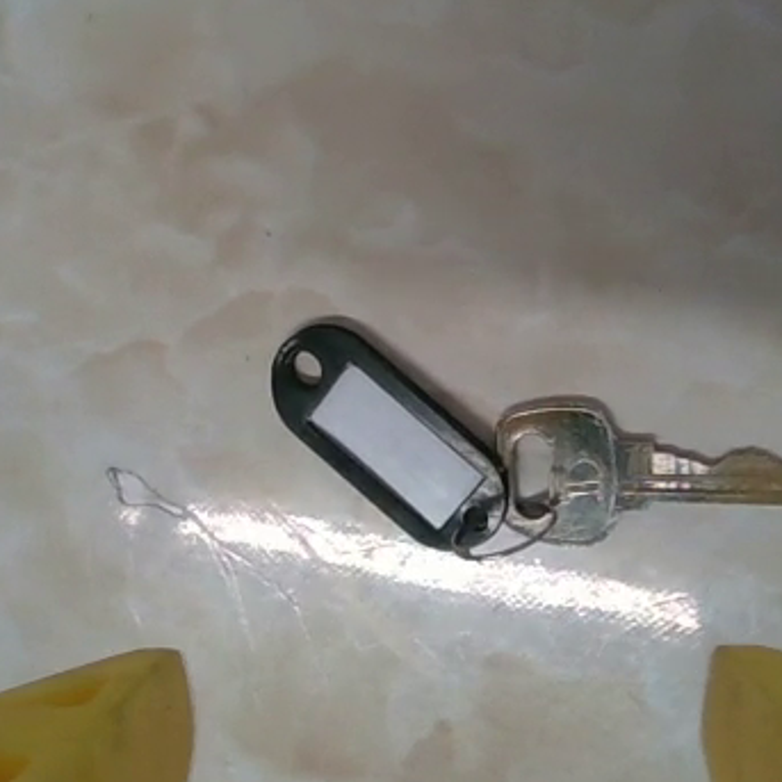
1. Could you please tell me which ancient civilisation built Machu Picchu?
The Inca civilisation
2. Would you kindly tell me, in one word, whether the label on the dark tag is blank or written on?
Blank
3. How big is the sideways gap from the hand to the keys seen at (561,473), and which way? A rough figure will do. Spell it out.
Right two centimetres.
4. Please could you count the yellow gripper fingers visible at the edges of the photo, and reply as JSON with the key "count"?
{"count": 2}
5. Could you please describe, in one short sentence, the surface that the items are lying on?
The items are on a shiny, marble-patterned surface in beige and grey tones.
